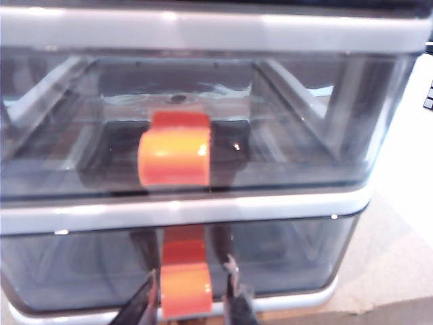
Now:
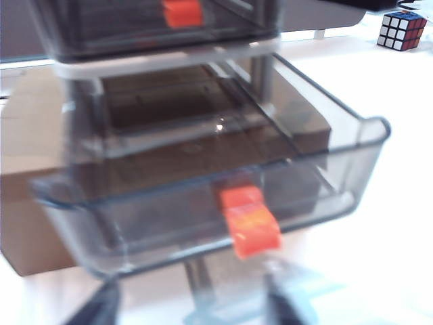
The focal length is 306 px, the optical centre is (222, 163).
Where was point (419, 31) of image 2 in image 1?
out of view
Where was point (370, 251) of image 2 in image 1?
out of view
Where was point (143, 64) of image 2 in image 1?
[194, 209]
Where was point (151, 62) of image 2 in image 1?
[209, 205]
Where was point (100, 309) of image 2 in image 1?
on the gripper
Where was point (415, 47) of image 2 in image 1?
out of view
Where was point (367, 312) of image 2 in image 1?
out of view
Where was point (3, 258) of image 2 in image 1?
out of view
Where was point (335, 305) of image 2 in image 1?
out of view
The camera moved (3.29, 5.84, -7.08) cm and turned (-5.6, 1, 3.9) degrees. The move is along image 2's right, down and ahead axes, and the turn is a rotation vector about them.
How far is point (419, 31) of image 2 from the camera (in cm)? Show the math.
Same point in image 1: out of view, so can't triangulate
Estimated depth ≈ 61.5 cm
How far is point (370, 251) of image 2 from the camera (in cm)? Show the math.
Same point in image 1: out of view, so can't triangulate
Estimated depth ≈ 24.6 cm
